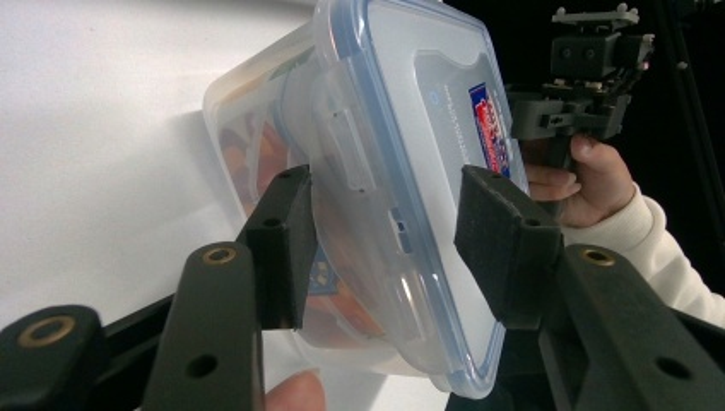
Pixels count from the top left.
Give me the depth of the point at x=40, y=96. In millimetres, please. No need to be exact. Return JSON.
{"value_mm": 96}
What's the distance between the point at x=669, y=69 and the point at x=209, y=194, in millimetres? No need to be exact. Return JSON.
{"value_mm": 1303}
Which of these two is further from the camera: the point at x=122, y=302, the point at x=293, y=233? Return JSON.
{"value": "point at x=122, y=302"}
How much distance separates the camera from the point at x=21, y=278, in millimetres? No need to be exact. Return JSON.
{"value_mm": 83}
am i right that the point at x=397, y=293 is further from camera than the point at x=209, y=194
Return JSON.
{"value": false}
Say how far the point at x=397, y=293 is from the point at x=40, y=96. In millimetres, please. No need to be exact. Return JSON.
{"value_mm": 107}
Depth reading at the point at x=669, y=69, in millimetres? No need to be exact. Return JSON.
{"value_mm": 1005}
